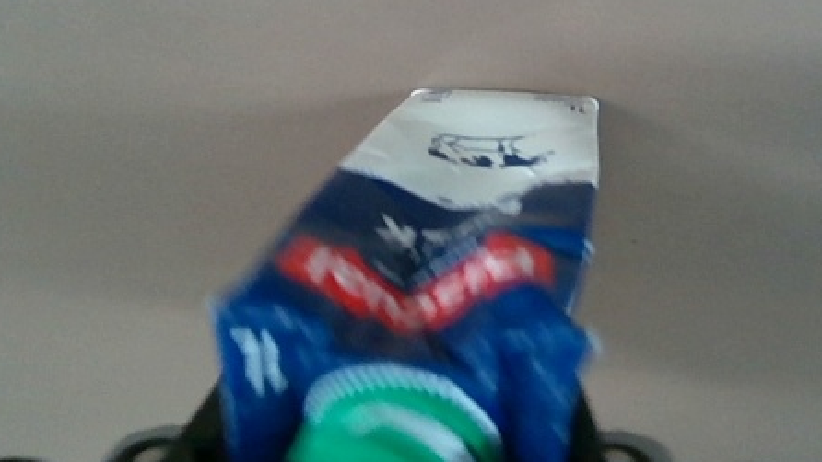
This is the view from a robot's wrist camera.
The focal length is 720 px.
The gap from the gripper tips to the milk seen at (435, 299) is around 0.045 m.
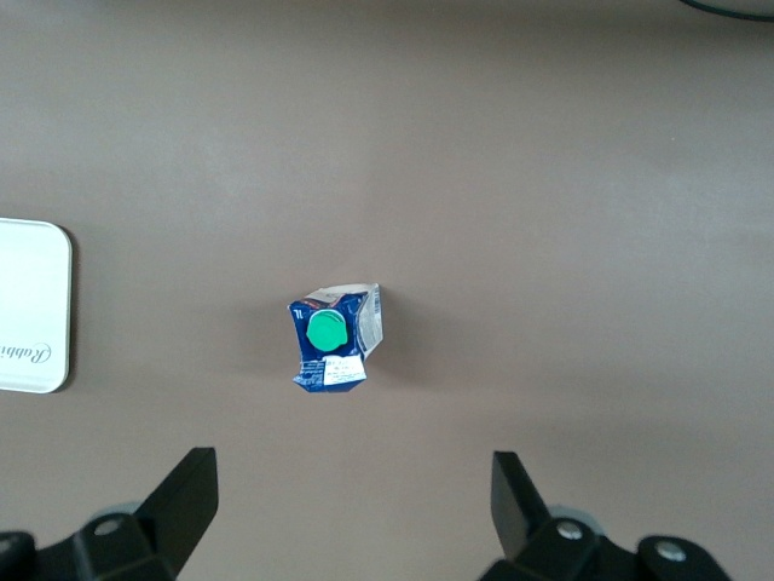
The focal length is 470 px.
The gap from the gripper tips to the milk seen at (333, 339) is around 0.223 m.
